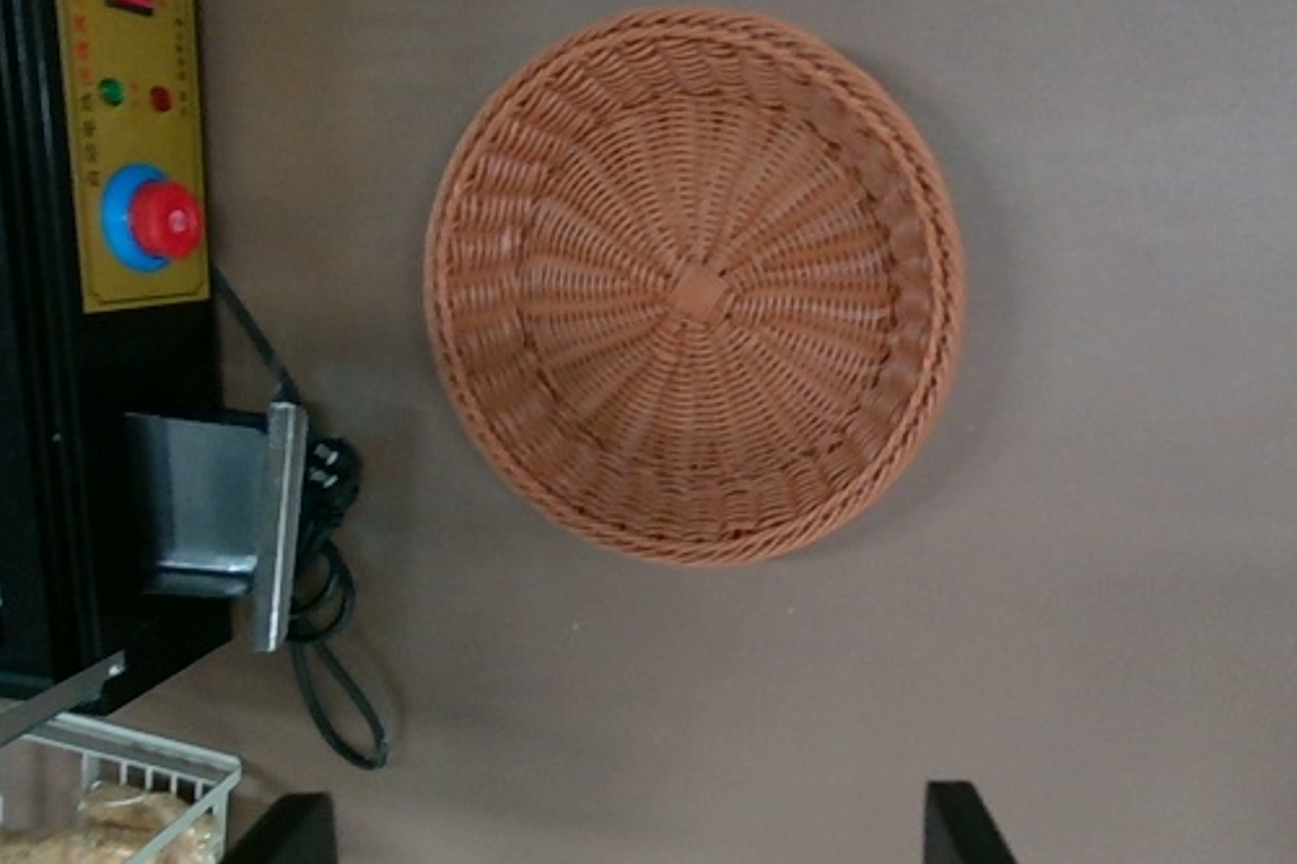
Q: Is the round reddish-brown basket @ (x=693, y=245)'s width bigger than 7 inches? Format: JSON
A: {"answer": true}
